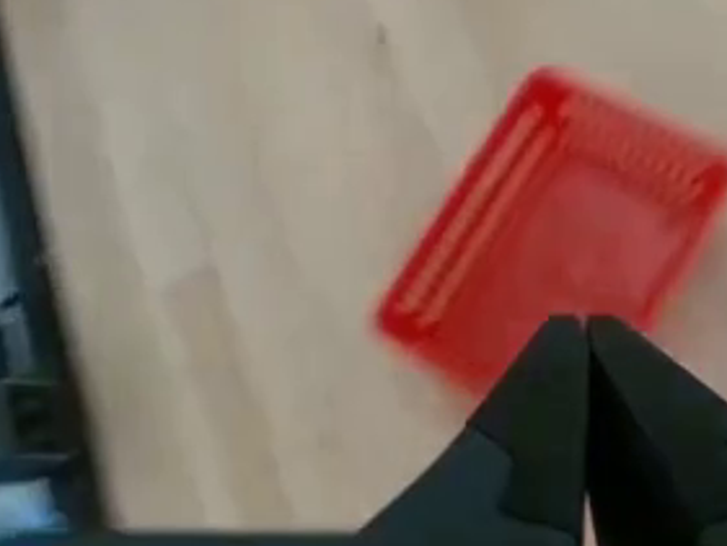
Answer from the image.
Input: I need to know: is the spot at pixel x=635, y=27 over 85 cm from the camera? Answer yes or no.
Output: no
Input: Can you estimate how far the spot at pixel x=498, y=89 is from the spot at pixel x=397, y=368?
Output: 16.9 cm
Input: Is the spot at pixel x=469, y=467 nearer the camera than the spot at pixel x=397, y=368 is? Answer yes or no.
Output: yes
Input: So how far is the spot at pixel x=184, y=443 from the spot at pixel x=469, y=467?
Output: 44.4 cm
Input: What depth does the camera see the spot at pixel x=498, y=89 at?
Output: 47.3 cm
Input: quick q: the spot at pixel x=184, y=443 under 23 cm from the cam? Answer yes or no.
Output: no
